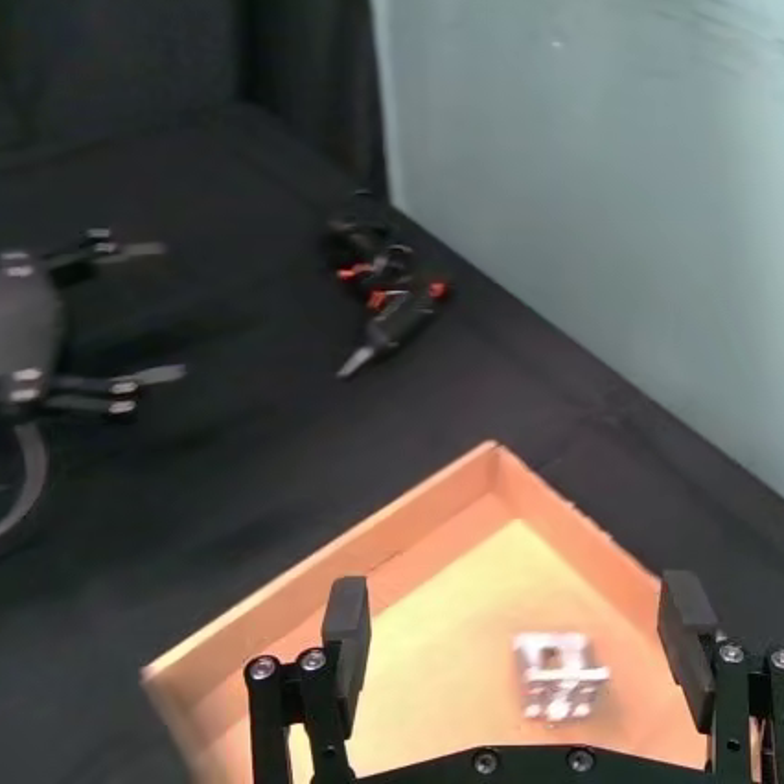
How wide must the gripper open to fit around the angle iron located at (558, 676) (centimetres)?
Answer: It measures about 3.7cm.
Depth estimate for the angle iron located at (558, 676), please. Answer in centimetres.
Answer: 30.6cm or so.
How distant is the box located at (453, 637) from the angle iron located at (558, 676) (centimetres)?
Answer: 6.8cm or so.
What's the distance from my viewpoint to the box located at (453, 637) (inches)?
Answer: Somewhere near 14.0in.
